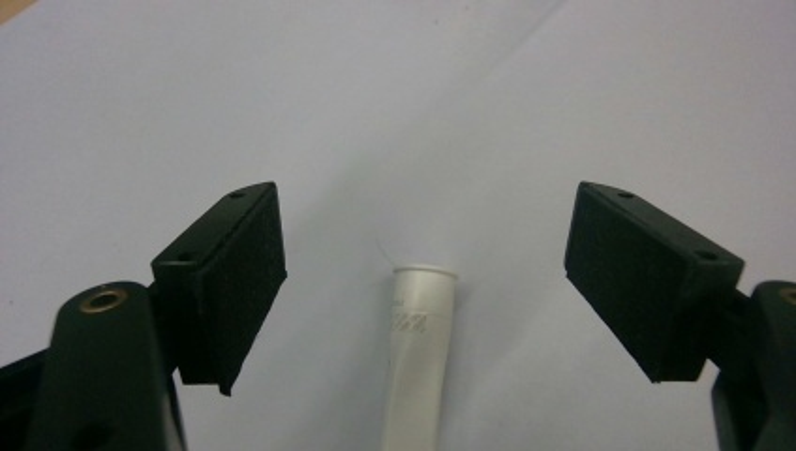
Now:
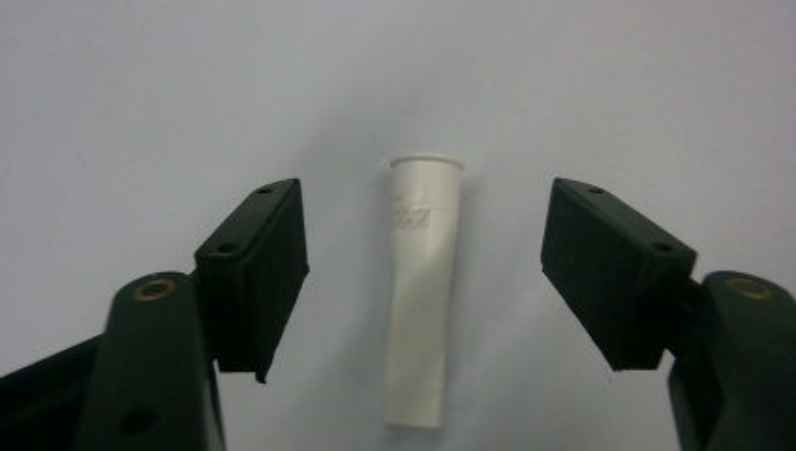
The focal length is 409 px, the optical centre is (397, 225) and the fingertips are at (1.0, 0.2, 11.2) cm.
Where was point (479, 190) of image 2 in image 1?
[472, 296]
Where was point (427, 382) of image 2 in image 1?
out of view
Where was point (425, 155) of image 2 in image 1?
[423, 266]
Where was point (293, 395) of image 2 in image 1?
out of view
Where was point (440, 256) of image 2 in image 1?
[434, 357]
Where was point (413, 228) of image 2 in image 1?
[411, 331]
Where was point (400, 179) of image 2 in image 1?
[401, 286]
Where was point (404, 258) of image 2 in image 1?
[401, 358]
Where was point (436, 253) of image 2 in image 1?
[431, 354]
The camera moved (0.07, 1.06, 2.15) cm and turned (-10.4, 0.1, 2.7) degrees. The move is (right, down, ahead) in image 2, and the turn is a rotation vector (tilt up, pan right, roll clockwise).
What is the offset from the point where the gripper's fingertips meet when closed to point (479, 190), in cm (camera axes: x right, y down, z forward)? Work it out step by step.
Match in image 1: (472, 296)
Lens distortion: small
Without the rotation = (472, 296) rotated by (10.4, -0.1, -2.7) degrees = (472, 218)
Disparity in y = 218 - 190 = 28 px
Pixels from centre = 218 - 225 = -7 px
Depth = (focal length * move down - pixels from centre * move ahead) / disparity = (409 * 1.06 - (-7) * 2.15) / 28 = (433.54 - (-15.05)) / 28 = 448.59 / 28 = 16.0 cm
Right of the camera = (x - centre x) * depth / focal length = (479 - 397) * 16.0 / 409 = 3.2 cm
Down from the camera = (y - centre y) * depth / focal length = (190 - 225) * 16.0 / 409 = -1.4 cm
From the fingertips = (right, down, depth) - fingertips = (3.2, -1.4, 16.0) - (1.0, 0.2, 11.2) = (2.2, -1.6, 4.8) cm
Between the fingers? no
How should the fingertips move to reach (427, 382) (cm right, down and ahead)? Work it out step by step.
Match in image 1: out of view, so can't triangulate
Depth: about 13.6 cm
Right of the camera = (x - centre x) * depth / focal length = (427 - 397) * 13.6 / 409 = 1.0 cm
Down from the camera = (y - centre y) * depth / focal length = (382 - 225) * 13.6 / 409 = 5.2 cm
From the fingertips = (right, down, depth) - fingertips = (1.0, 5.2, 13.6) - (1.0, 0.2, 11.2) = (0.0, 5.0, 2.4) cm
Between the fingers? no
